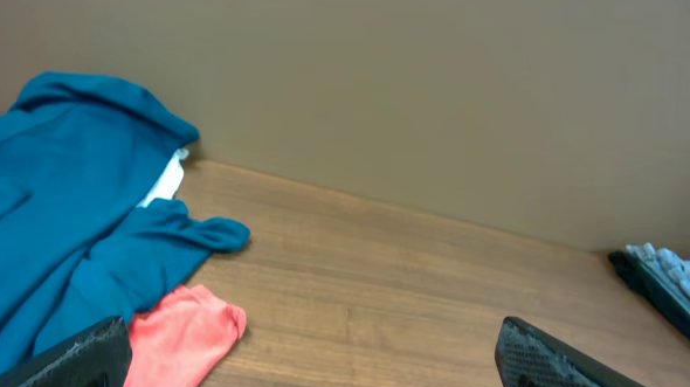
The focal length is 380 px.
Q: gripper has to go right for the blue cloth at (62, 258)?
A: No
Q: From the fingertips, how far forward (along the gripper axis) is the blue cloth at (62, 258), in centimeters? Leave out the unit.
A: 17.2
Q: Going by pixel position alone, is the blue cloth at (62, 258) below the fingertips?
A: No
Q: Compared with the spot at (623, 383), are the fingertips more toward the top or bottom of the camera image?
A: Top
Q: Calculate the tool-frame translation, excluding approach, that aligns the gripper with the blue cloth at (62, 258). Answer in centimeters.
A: left by 19.7; down by 9.7
